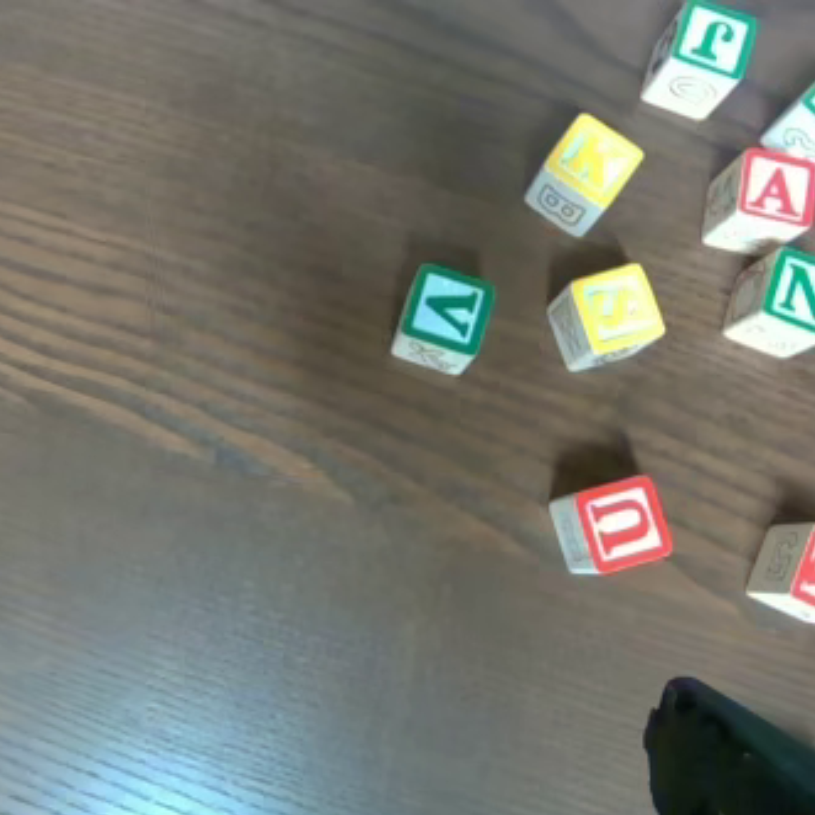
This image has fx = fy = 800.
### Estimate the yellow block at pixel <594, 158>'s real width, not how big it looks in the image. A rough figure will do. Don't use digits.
Three centimetres

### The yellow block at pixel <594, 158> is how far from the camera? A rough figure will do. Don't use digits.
Thirty-one centimetres

